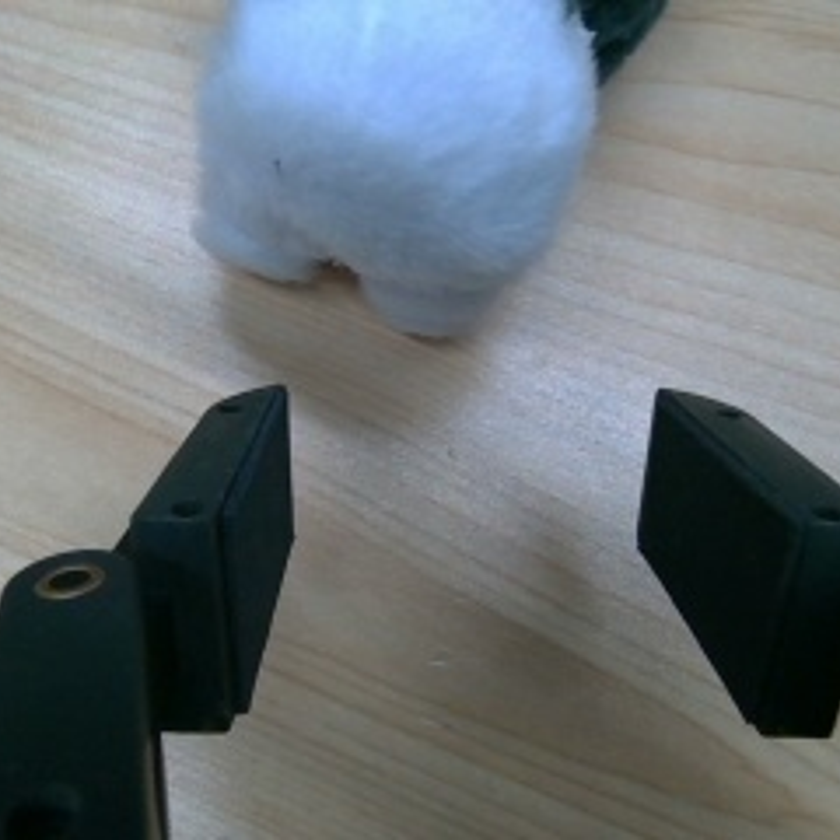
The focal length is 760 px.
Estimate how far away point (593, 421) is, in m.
0.126
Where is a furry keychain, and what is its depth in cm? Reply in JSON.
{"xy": [397, 113], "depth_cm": 8.5}
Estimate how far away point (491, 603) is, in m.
0.117
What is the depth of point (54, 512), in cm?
11.7
